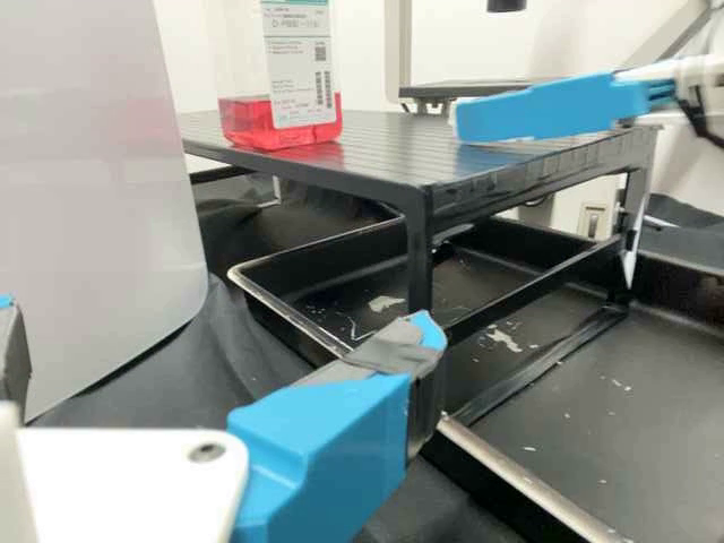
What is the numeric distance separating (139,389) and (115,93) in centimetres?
19.4

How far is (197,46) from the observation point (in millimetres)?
974

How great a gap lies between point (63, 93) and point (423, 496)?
300mm

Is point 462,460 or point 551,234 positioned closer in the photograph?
point 462,460

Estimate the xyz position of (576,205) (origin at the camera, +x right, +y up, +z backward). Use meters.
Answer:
(0.230, 0.072, -0.540)

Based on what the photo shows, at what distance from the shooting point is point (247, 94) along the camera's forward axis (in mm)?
336

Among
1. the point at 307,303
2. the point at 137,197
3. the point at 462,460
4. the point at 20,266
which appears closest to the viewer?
the point at 462,460

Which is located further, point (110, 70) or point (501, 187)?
point (110, 70)

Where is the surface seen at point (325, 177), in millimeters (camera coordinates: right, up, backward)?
(-19, 53, -277)

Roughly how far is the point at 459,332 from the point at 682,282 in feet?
0.734

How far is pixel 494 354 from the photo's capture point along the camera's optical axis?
36.2 cm

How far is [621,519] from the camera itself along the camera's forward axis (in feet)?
0.767

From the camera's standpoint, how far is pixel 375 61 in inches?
35.45

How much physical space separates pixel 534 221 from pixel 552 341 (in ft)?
0.757

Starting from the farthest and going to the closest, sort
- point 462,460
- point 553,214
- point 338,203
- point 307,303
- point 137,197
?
point 338,203 → point 553,214 → point 307,303 → point 137,197 → point 462,460

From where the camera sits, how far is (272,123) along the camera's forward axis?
1.101ft

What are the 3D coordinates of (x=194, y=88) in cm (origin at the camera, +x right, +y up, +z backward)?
(-32.4, 36.1, -99.9)

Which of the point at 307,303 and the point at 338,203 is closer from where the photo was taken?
the point at 307,303

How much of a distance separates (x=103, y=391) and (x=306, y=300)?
17.6cm

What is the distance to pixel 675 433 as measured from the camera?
28.1 centimetres

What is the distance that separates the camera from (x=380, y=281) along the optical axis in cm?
48.7

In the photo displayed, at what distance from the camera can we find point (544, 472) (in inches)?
10.27

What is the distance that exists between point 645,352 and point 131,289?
0.360 meters
